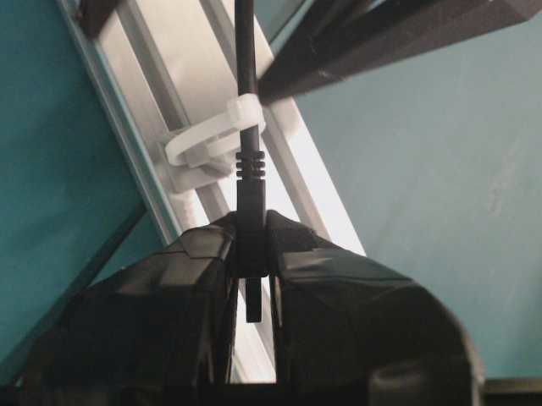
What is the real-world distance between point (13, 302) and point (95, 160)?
55 mm

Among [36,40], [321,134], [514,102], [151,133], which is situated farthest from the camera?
[514,102]

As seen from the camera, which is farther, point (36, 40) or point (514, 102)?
point (514, 102)

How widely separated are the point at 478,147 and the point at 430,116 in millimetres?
29

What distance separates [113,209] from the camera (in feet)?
0.631

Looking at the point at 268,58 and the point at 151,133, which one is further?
the point at 268,58

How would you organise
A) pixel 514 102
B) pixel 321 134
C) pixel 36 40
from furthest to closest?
pixel 514 102, pixel 321 134, pixel 36 40

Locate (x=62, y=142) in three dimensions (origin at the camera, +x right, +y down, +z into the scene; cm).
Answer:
(-7.0, -2.0, 19.1)

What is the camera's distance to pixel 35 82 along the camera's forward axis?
19.3 centimetres

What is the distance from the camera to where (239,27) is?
0.154 meters

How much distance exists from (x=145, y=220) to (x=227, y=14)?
0.080 m

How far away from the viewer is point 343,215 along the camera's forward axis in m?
0.191

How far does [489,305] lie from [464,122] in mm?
86

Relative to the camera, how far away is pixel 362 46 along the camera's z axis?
0.111 m

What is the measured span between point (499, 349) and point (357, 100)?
12.5 cm

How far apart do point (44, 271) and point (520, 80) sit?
24.0 cm

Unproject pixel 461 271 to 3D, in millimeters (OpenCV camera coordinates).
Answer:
(88, 32, 236)

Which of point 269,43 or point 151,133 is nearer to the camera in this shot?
point 151,133

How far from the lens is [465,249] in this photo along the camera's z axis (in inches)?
9.43

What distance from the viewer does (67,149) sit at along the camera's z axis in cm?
19.1

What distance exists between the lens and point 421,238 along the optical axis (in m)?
0.233

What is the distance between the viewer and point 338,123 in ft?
0.759

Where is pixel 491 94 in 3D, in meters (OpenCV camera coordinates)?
(0.113, -0.052, 0.264)
